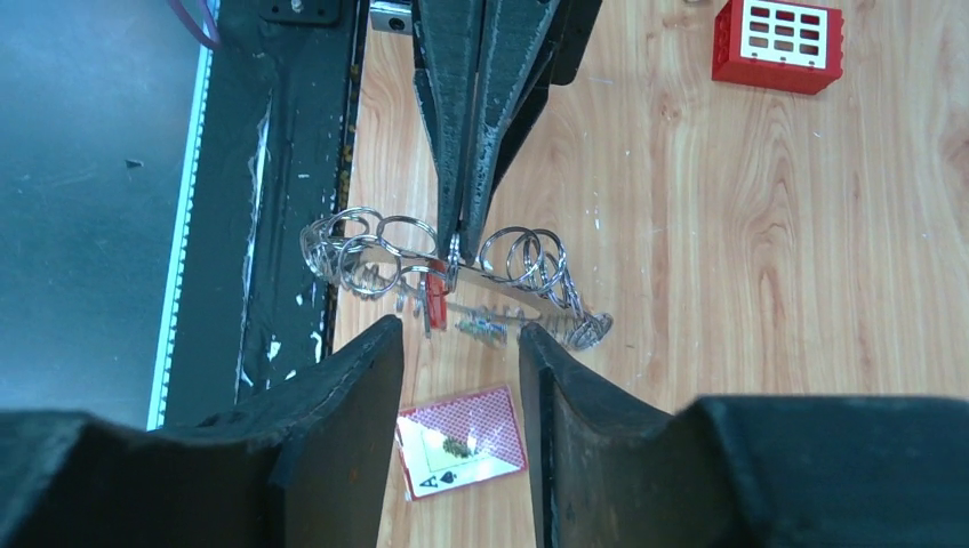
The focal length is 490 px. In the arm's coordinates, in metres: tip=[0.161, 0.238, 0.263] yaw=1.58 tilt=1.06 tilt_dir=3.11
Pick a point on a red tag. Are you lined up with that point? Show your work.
Red tag: pixel (435, 284)
Where the gripper would land if it went straight down: (451, 348)
Offset right in the picture ~ -0.007 m
Offset up in the picture ~ 0.015 m
Picture right, in the arm's axes = (cos(yaw), sin(yaw)) = (cos(1.58), sin(1.58)) = (-0.009, 1.000)
Picture up, in the arm's axes = (-sin(yaw), cos(yaw)) = (-1.000, -0.009)
Move = offset right * picture right + offset up * picture up = -0.007 * (-0.009, 1.000) + 0.015 * (-1.000, -0.009) = (-0.015, -0.007) m
Target = tip + move = (0.161, 0.238) + (-0.015, -0.007) = (0.146, 0.231) m
Length of the move = sqrt((-0.015)**2 + (-0.007)**2) = 0.017 m
Lined up (within 0.02 m)? 0.017 < 0.02, so yes
